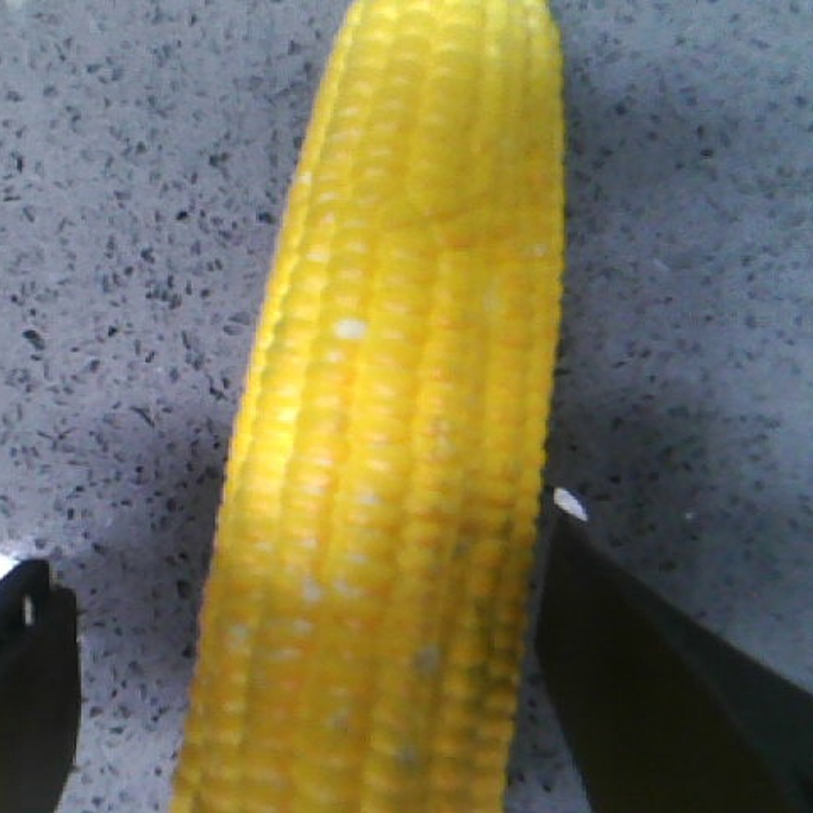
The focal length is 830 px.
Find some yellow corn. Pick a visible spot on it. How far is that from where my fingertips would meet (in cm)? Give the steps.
Where the fingertips would meet: at (309, 615), depth: about 11.7 cm
Yellow corn: at (354, 686), depth: about 11.0 cm
Forward = object depth - fingertip depth = 11.0 - 11.7 = -0.7 cm
Right of the fingertips: about 0.6 cm
Down from the fingertips: about 0.8 cm
Total distance = sqrt(forward^2 + right^2 + down^2) = sqrt((-0.7)^2 + 0.6^2 + 0.8^2) = 1.2 cm
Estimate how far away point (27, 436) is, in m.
0.158
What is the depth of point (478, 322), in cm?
11.9
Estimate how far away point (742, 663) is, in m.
0.082
